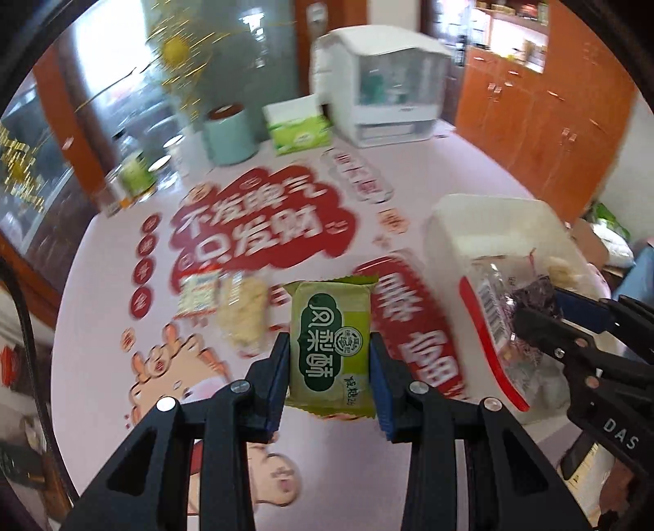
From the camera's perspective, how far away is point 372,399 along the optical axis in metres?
0.095

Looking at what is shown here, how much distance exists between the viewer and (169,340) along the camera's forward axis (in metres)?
0.292

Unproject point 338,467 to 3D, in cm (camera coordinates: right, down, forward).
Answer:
(1.4, 19.7, 20.5)

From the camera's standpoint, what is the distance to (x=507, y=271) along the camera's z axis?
304mm

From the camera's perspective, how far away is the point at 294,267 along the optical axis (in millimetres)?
347

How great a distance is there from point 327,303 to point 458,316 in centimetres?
21.9

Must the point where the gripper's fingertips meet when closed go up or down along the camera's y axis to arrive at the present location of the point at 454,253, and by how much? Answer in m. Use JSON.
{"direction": "up", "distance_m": 0.061}

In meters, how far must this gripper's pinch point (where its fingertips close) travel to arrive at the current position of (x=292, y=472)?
0.187

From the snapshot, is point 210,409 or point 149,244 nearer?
point 210,409

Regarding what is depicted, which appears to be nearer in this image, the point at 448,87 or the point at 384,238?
the point at 384,238

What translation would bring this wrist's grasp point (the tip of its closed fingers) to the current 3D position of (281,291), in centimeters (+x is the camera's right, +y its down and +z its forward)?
(-5.8, -1.5, 19.7)

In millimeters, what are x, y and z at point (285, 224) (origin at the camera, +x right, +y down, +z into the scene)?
(-65, -84, 395)

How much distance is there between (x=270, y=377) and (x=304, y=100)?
2.010 ft

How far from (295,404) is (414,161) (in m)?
0.548

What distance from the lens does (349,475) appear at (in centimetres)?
19.9

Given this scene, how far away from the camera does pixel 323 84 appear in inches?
18.41

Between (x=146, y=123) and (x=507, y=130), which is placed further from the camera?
(x=507, y=130)

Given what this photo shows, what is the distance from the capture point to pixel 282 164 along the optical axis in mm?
505

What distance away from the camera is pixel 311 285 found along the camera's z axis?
11.2 cm

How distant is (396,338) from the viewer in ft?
0.930

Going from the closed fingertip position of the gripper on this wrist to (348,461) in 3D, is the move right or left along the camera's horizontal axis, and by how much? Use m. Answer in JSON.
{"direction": "right", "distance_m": 0.024}

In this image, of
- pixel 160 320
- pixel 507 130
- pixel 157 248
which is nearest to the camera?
pixel 160 320

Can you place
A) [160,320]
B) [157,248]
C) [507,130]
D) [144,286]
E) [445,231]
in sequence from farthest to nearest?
[507,130] > [157,248] > [144,286] > [160,320] > [445,231]

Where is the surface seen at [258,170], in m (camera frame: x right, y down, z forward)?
(-0.144, -0.233, 0.499)

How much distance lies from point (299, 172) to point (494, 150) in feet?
6.232

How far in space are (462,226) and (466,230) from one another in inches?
0.53

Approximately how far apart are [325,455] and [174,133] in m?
0.703
